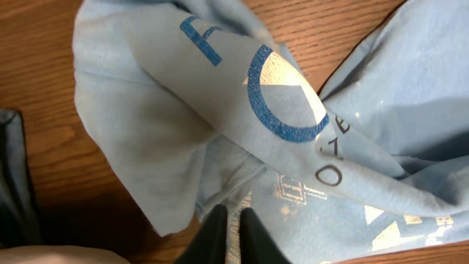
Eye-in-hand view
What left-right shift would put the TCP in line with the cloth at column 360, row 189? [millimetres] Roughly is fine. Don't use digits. Seventy-three millimetres right
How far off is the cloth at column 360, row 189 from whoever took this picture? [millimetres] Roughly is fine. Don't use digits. One hundred thirty-five millimetres
